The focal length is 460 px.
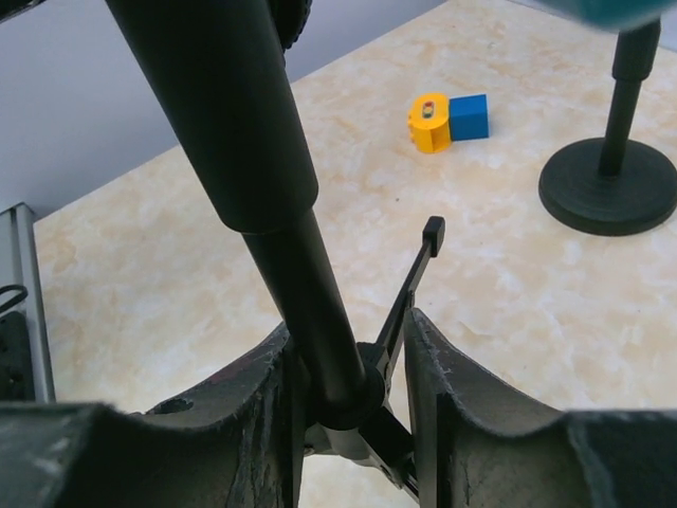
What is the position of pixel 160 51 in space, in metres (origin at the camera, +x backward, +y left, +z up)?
(-0.062, 0.024, 0.027)

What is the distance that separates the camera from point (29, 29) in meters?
0.523

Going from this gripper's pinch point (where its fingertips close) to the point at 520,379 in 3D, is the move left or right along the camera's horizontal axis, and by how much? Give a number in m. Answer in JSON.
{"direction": "right", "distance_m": 0.117}

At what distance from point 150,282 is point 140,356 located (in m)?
0.084

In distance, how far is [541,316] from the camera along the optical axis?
1.065 feet

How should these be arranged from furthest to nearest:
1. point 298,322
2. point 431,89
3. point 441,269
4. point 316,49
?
point 316,49
point 431,89
point 441,269
point 298,322

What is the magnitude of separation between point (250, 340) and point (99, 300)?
18.4 centimetres

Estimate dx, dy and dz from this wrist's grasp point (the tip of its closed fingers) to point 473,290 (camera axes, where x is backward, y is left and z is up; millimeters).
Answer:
(-207, -100, -7)

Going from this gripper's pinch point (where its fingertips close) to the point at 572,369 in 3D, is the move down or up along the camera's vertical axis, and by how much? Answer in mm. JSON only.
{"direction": "down", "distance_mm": 56}

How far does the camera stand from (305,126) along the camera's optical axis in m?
0.569

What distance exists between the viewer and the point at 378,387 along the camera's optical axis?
0.130 metres

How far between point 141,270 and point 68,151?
24.9 cm

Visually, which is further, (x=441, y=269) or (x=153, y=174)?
(x=153, y=174)

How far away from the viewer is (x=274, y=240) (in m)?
0.087

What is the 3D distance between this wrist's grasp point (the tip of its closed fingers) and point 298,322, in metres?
0.048

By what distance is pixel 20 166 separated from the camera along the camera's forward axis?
59.8cm

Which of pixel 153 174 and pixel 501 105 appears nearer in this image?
pixel 501 105

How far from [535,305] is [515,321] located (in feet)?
0.068

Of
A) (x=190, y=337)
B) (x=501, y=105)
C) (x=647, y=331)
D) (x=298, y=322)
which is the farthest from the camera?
(x=501, y=105)

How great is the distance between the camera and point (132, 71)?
0.595 metres

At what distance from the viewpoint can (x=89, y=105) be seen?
0.593 metres

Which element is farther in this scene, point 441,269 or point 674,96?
point 674,96

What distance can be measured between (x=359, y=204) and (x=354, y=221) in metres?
0.024

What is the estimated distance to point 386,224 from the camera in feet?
1.396

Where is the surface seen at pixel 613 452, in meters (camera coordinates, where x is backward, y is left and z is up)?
(-0.031, -0.020, -0.014)

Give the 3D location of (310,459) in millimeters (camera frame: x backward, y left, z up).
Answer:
(-308, 18, -138)

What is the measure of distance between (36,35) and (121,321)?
0.343 m
